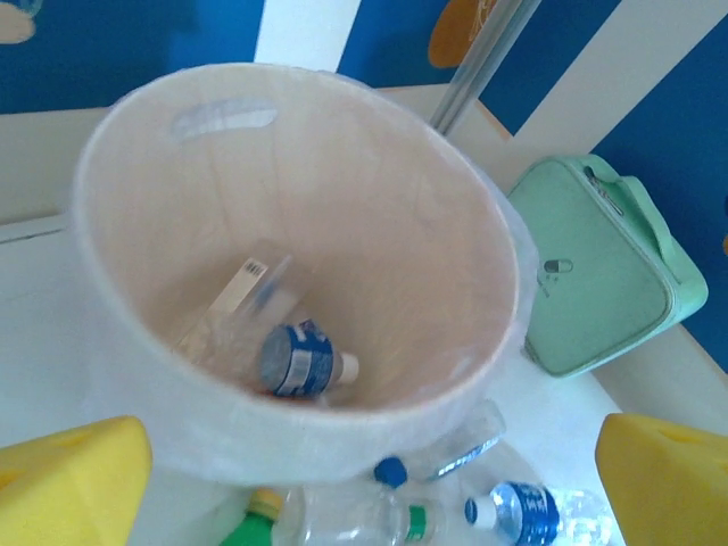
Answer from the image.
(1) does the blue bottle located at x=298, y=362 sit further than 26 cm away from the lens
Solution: yes
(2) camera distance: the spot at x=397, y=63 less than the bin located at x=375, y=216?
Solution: no
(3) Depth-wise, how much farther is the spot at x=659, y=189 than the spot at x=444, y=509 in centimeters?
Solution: 11
